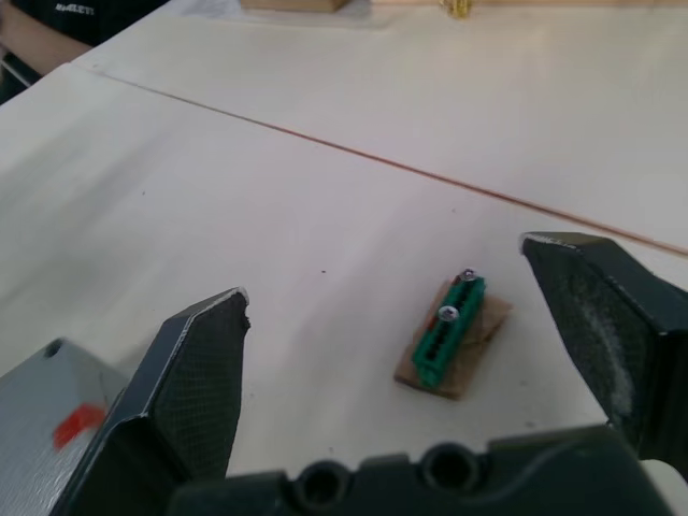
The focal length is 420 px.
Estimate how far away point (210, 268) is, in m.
0.20
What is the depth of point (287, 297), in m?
0.18
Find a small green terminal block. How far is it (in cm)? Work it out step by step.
Position in the image: (441, 341)
Edges: (420, 379), (476, 274)
Apparent size = √((476 − 420)² + (379 − 274)²) = 119 px
True size ≈ 4.3 cm
Distance = focal length × true size / apparent size = 420 × 4.3 / 119 = 15.2 cm
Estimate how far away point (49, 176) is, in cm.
29.8
